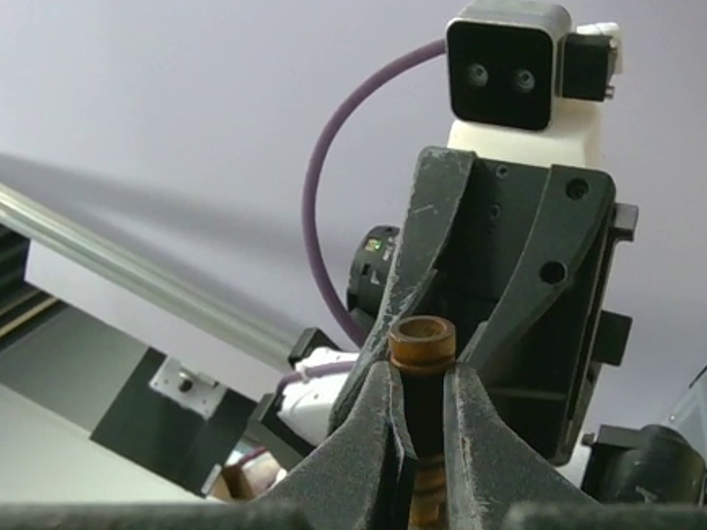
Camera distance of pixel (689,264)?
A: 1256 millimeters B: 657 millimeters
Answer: B
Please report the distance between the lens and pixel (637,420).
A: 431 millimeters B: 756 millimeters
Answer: B
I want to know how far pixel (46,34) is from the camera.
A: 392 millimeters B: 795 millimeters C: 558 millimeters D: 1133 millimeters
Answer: B
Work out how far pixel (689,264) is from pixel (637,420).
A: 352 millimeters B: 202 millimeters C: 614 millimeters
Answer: B
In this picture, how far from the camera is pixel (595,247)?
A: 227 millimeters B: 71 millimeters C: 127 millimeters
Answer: A
